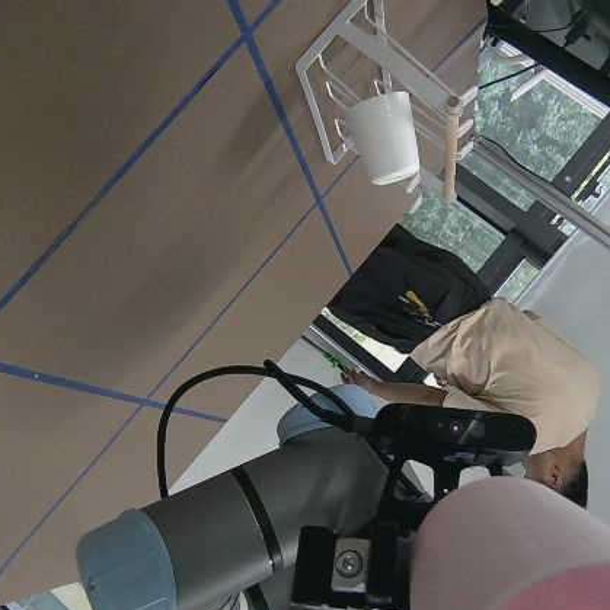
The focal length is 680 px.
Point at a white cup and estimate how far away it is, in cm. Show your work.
Location: (377, 123)
Edges: (373, 98), (396, 181)
Size in pixels = sqrt((396 - 373)**2 + (181 - 98)**2) = 86 px
Actual size ~ 8.8 cm
Depth = focal length * actual size / size in pixels = 680 * 8.8 / 86 = 69.6 cm
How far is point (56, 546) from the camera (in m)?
1.077
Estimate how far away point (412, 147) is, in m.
0.742
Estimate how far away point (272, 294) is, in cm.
112.0
